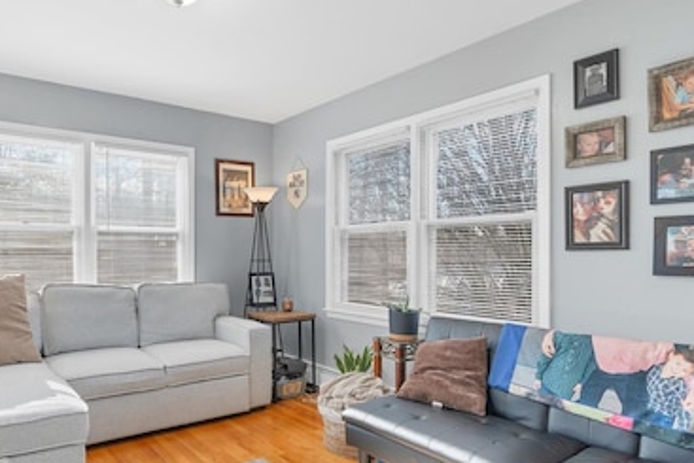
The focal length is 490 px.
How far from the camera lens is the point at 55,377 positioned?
2627mm

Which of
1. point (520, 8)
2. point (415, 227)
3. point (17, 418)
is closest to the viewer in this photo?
point (17, 418)

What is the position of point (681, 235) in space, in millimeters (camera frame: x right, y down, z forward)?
(1498, 30, 2517)

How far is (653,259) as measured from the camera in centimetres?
260

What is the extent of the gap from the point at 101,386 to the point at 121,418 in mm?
269

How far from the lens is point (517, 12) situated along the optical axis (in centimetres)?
299

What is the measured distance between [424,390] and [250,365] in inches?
59.2

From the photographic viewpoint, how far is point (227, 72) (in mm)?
3627

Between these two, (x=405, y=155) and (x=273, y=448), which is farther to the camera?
(x=405, y=155)

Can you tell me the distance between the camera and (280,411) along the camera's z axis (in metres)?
3.73

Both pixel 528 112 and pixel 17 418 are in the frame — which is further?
pixel 528 112

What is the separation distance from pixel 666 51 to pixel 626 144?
44 centimetres

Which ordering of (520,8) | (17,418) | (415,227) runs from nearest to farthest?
(17,418) < (520,8) < (415,227)

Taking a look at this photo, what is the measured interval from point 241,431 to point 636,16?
3.28 meters

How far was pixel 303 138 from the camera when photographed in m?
4.67

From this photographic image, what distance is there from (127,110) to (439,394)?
10.9 ft

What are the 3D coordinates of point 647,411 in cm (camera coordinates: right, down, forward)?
(120, 74, 218)

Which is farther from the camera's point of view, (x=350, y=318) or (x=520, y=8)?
(x=350, y=318)

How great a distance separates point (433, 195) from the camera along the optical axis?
12.0 ft

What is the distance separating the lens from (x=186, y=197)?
14.3ft

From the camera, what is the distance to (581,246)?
284 centimetres

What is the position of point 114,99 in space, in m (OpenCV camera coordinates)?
(-1.98, -1.11, 3.94)

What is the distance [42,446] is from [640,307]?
9.67 feet
